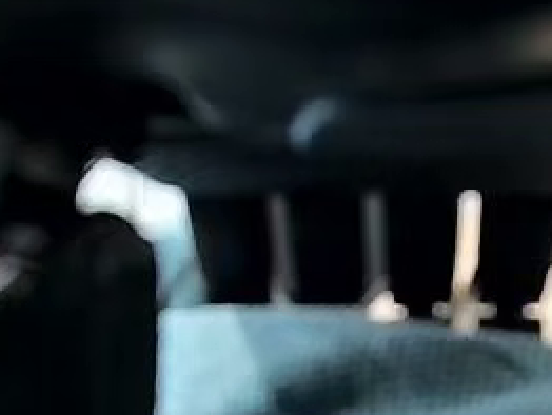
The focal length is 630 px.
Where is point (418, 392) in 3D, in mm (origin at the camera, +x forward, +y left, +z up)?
(84, -19, -26)

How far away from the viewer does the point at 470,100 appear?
6.5 cm

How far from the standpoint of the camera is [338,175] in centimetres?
8.6

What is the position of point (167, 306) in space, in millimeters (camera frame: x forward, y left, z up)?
(115, 19, -18)

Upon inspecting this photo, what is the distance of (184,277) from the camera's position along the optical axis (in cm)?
12.5

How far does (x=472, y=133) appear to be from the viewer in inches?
2.80

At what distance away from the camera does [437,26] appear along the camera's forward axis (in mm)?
58

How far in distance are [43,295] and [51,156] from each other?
1.4 centimetres

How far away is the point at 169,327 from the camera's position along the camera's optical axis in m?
0.107

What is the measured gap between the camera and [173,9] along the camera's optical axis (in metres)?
0.060

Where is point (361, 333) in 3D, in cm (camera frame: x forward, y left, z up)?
(9.4, -1.3, -1.9)

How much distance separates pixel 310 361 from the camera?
9.2 centimetres

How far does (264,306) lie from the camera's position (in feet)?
0.393

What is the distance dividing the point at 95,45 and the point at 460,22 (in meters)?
0.032
